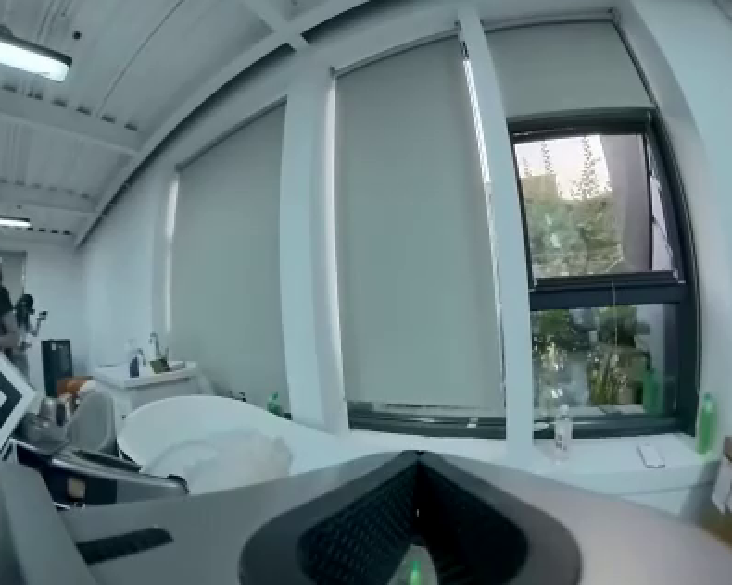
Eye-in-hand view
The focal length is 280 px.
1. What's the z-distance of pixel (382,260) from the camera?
1.29 m
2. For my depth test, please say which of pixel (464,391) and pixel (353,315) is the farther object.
pixel (353,315)
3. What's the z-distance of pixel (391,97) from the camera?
1.33 m
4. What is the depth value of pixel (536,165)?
1.11 m
